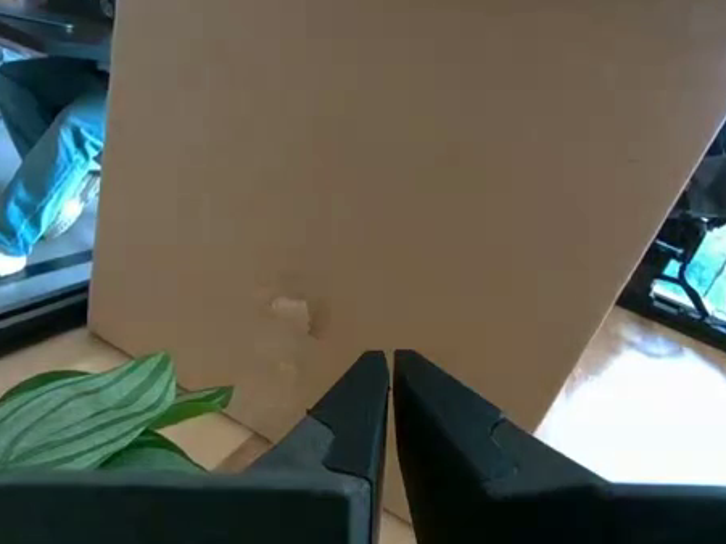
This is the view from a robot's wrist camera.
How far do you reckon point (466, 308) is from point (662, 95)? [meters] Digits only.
0.103
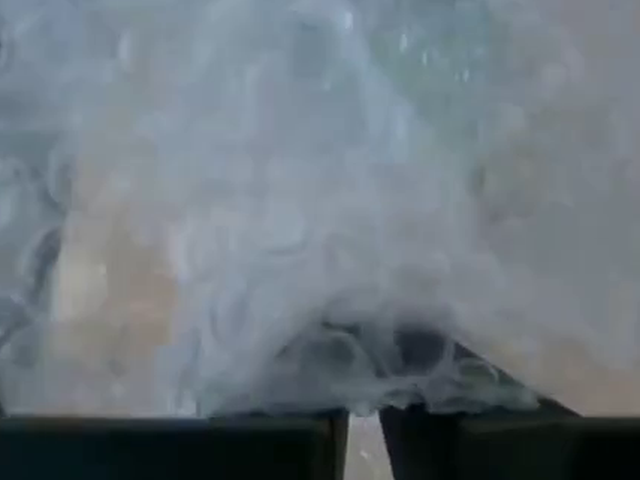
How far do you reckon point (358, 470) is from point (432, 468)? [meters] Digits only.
0.093
